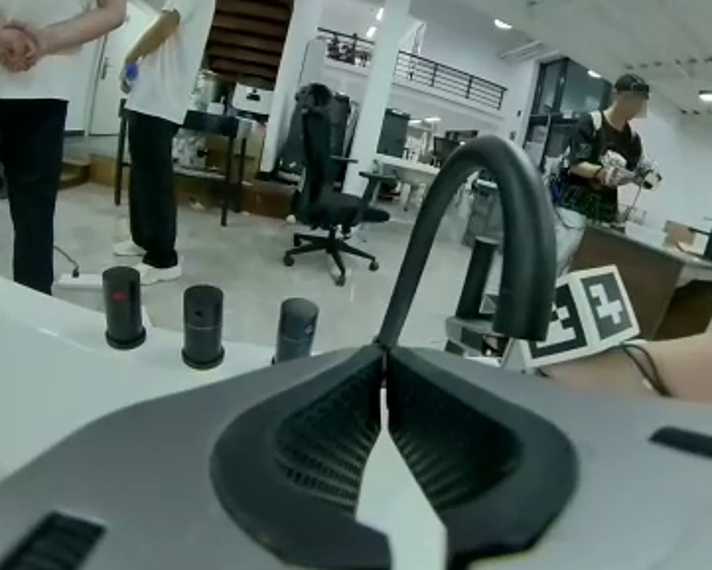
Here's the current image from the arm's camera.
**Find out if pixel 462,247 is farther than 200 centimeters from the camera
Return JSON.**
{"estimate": true}

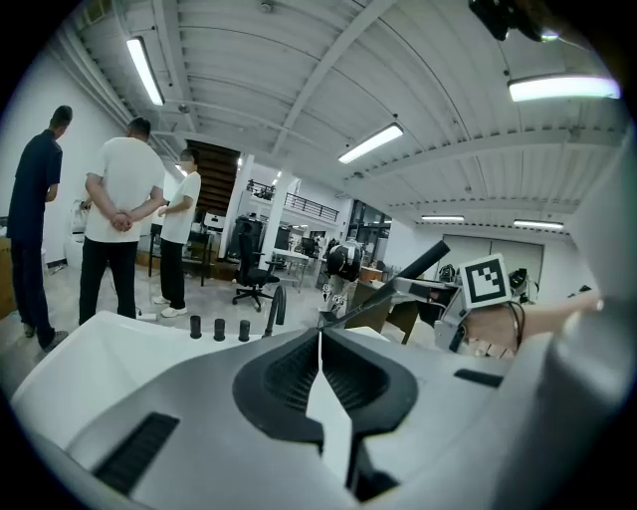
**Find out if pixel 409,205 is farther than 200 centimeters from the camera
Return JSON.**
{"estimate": true}

